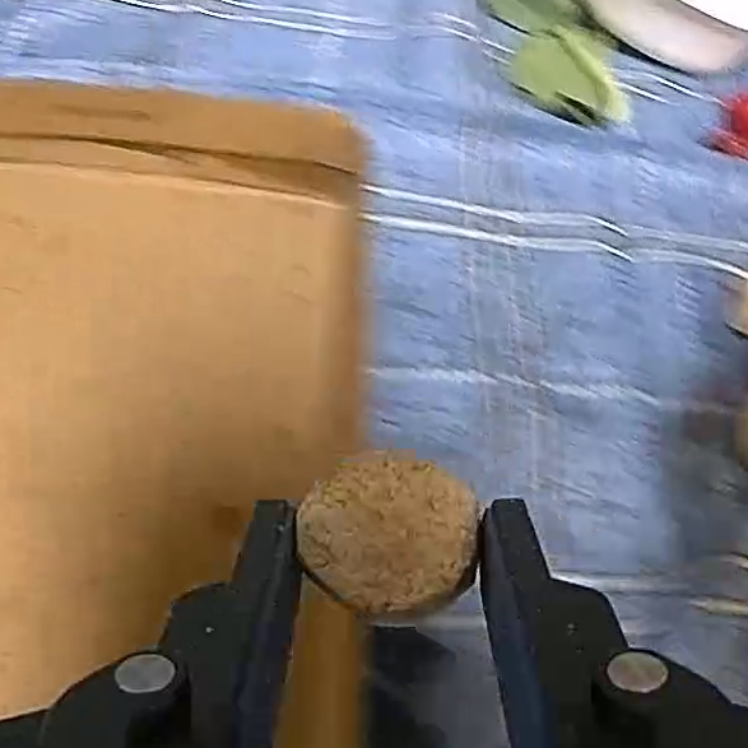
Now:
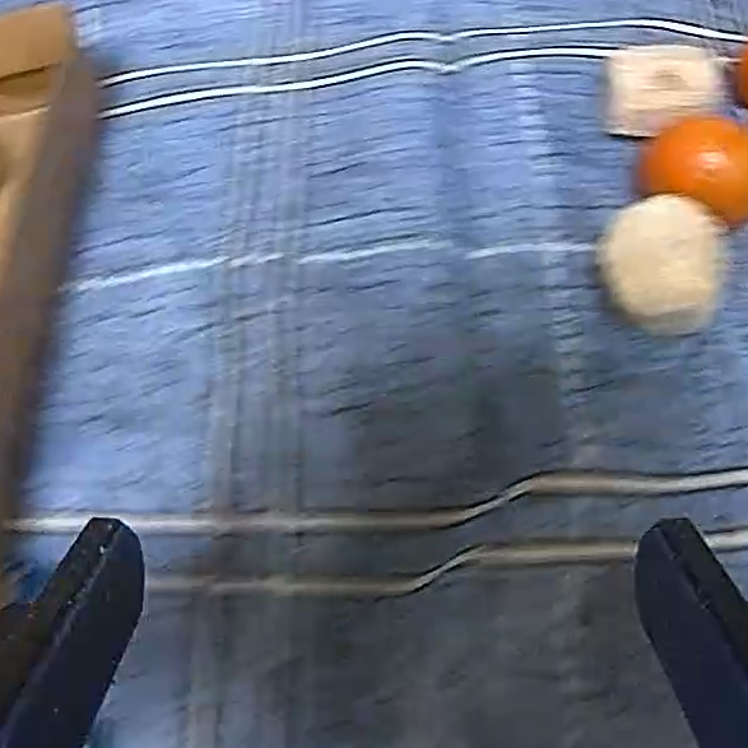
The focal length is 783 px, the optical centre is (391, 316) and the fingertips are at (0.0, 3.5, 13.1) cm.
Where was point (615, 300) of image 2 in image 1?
[746, 450]
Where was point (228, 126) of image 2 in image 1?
[460, 261]
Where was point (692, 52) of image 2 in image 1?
out of view
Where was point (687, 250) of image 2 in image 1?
out of view
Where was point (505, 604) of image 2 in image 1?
[717, 642]
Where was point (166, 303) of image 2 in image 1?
[435, 402]
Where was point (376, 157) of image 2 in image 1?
[586, 317]
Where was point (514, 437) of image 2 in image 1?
[700, 534]
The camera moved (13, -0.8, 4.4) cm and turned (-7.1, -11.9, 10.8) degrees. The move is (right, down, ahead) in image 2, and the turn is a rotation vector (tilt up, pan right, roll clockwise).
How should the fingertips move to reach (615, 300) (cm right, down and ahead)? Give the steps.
Match in image 1: (746, 450)
Lens distortion: too large to triangulate
Estimated depth: about 18.9 cm
Right of the camera = (x - centre x) * depth / focal length = (615 - 391) * 18.9 / 783 = 5.4 cm
Down from the camera = (y - centre y) * depth / focal length = (300 - 316) * 18.9 / 783 = -0.4 cm
Offset = (right, down, depth) - fingertips = (5.4, -0.4, 18.9) - (0.0, 3.5, 13.1) = (5.4, -3.9, 5.8) cm
Is that point where the fingertips would close? no
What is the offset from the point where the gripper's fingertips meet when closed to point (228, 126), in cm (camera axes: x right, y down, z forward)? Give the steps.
Match in image 1: (460, 261)
Lens distortion: small
Without the rotation = (460, 261) rotated by (7.1, 11.9, -10.8) degrees = (609, 129)
Shift in x = 609 - 228 = 381 px
Pixels from centre = 609 - 391 = 218 px
Depth = (focal length * move right - pixels from centre * move ahead) / shift = (783 * 13 - 218 * 4.4) / 381 = (10179 - 959.2) / 381 = 9219.8 / 381 = 24.2 cm
Right of the camera: about -5.2 cm
Down from the camera: about -6.1 cm
Offset = (right, down, depth) - fingertips = (-5.2, -6.1, 24.2) - (0.0, 3.5, 13.1) = (-5.2, -9.6, 11.1) cm
Is that point where the fingertips would close? no
